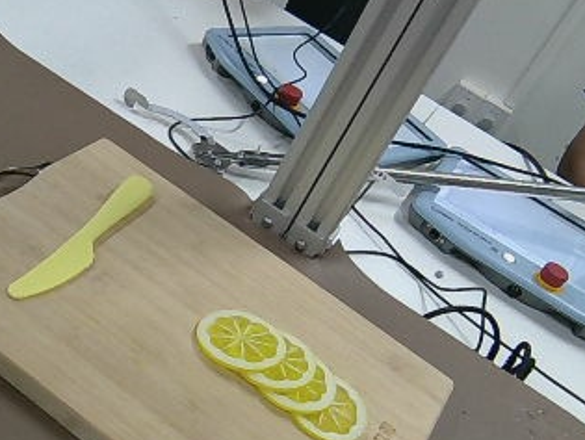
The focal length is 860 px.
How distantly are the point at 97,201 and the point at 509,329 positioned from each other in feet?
1.706

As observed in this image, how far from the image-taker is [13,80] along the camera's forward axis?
716 millimetres

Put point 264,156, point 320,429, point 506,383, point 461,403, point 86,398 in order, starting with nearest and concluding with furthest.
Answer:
1. point 86,398
2. point 320,429
3. point 461,403
4. point 506,383
5. point 264,156

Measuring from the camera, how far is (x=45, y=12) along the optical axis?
1.051 meters

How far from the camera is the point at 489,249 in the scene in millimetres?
1007

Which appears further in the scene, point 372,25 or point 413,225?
point 413,225

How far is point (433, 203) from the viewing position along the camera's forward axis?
1.040 metres

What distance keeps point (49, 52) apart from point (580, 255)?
0.678 m

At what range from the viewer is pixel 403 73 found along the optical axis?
60.7 centimetres

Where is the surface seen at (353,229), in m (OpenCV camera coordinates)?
(0.067, 0.011, 0.975)

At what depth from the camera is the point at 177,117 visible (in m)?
0.981

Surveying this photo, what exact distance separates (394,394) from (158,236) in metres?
0.198

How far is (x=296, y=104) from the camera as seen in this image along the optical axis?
1059 mm

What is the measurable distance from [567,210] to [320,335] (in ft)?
2.182

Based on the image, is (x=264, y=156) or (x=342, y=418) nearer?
(x=342, y=418)

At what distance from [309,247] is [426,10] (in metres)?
0.202

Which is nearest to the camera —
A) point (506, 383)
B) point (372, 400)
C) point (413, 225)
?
point (372, 400)

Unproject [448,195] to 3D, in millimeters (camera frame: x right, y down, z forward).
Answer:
(185, -28, 1066)

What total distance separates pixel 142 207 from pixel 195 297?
0.092 metres

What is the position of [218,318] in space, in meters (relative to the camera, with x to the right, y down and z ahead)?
(-0.049, 0.065, 0.566)

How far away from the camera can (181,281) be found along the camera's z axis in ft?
1.914

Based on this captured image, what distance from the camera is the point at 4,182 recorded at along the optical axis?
608 mm
